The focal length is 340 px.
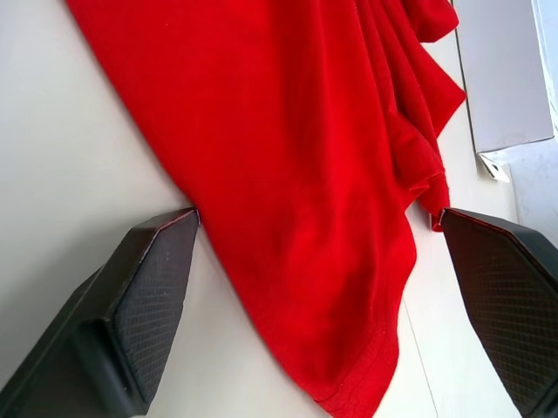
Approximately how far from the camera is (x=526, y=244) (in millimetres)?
65

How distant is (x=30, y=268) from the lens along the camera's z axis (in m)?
0.07

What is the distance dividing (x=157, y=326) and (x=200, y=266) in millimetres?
28

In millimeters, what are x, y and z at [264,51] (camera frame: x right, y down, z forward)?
(-5, -54, 119)

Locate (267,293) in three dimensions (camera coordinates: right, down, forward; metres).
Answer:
(-0.004, 0.027, 0.108)

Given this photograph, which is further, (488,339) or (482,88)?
(482,88)

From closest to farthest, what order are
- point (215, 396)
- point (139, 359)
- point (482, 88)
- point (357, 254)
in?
point (139, 359)
point (215, 396)
point (357, 254)
point (482, 88)

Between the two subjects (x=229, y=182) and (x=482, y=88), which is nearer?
(x=229, y=182)

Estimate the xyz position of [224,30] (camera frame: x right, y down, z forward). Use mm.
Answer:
(-18, -57, 109)

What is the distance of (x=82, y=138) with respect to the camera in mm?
82

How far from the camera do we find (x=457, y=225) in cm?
8.8

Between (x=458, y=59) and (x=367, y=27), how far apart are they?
0.777 feet

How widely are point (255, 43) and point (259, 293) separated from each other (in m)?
0.08

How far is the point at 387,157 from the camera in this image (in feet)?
0.51

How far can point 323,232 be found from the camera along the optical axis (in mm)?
121

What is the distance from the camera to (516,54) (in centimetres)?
32.8

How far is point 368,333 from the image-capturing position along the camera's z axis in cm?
12.6

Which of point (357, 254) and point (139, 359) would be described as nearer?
point (139, 359)

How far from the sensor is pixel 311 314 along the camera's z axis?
118 mm

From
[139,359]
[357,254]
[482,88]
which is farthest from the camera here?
[482,88]

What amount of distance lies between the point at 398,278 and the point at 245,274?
0.275 feet

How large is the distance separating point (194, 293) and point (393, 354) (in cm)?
9.2

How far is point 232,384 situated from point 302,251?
0.04m
